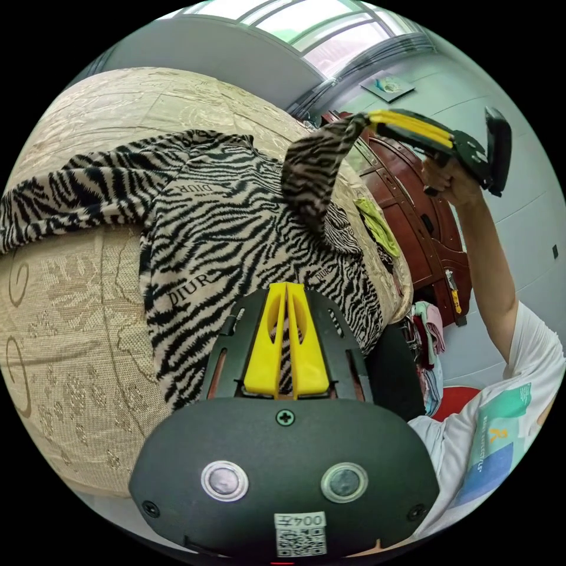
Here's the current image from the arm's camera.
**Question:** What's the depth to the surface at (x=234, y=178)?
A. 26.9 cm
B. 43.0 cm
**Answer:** A

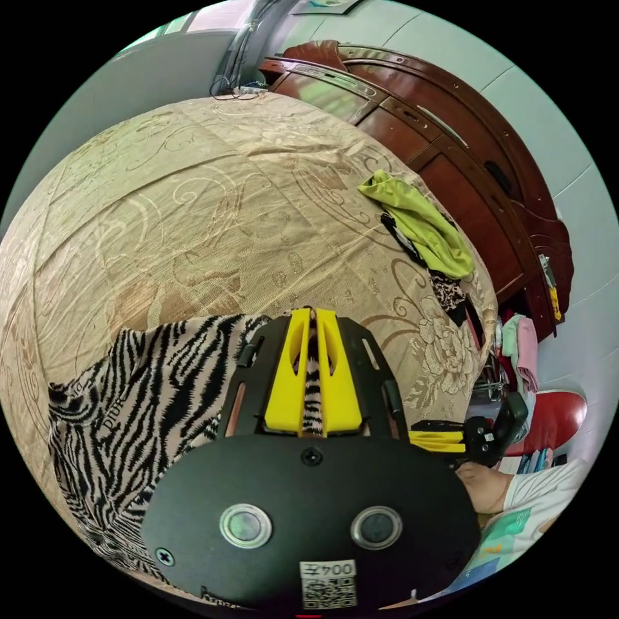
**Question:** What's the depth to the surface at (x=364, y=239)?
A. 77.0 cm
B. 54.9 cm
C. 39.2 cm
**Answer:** C

